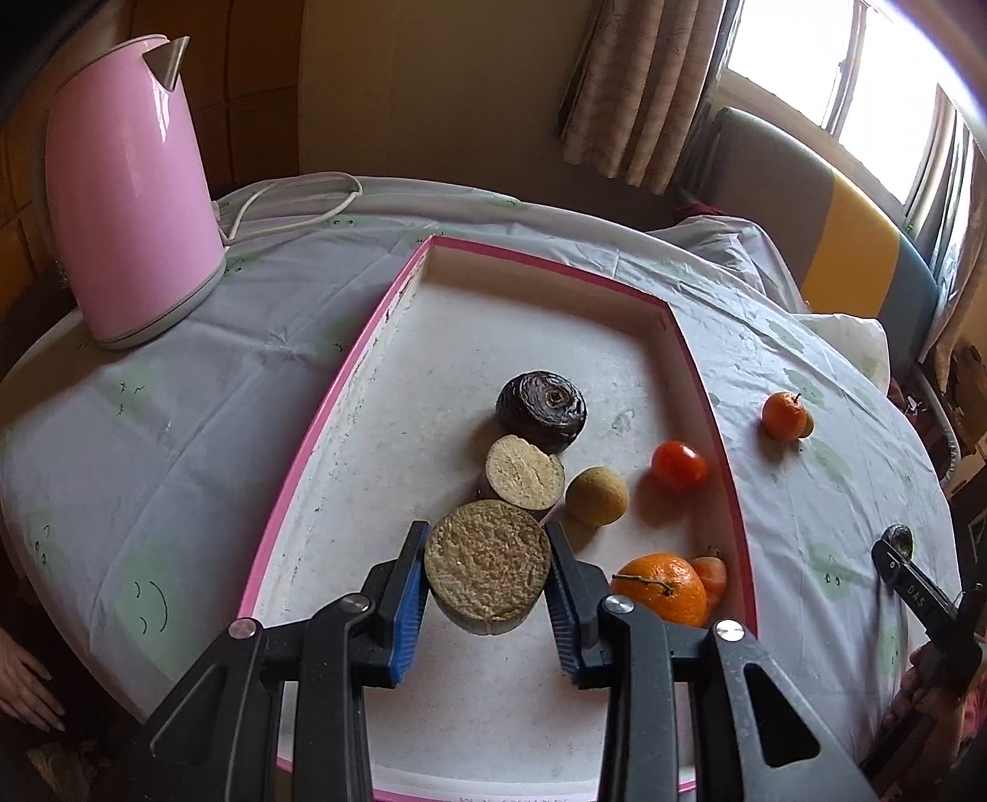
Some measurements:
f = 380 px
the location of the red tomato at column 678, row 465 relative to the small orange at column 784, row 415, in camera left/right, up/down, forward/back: 5 in to the left, 1 in down and 2 in back
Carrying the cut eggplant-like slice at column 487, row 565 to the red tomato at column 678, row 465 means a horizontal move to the right in the frame.
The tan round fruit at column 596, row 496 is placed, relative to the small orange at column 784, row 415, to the left in this shot.
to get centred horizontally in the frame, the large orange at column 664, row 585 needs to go left.
